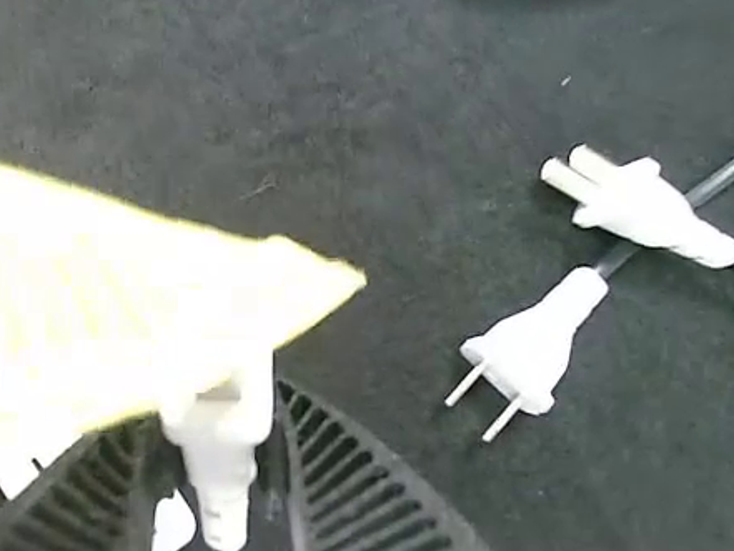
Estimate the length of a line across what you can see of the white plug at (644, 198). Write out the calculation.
True size ≈ 2.0 cm
Opposite edges: (632, 239), (656, 163)
Size in pixels = √((656 − 632)² + (239 − 163)²) = 80 px
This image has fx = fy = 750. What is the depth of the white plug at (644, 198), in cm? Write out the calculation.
Depth = focal length × true size / size in pixels = 750 × 2.0 / 80 = 18.8 cm
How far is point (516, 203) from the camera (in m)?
0.200
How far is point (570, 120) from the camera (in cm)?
20.4
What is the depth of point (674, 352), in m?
0.202
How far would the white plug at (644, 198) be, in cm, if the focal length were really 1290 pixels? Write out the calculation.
Depth = focal length × true size / size in pixels = 1290 × 2.0 / 80 = 32.2 cm
